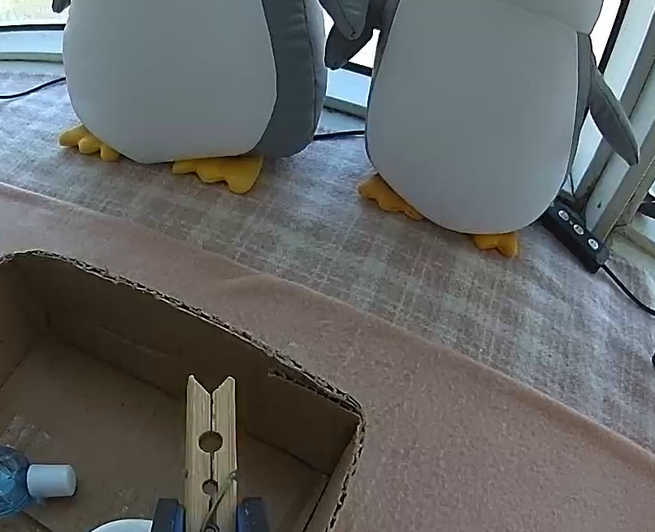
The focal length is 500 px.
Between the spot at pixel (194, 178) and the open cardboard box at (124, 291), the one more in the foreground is the open cardboard box at (124, 291).
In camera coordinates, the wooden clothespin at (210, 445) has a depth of five inches.
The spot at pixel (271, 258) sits eleven inches from the camera.
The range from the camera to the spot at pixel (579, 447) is nine inches.
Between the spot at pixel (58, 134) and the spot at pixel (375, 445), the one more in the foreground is the spot at pixel (375, 445).
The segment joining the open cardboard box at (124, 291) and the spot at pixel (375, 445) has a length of five inches.
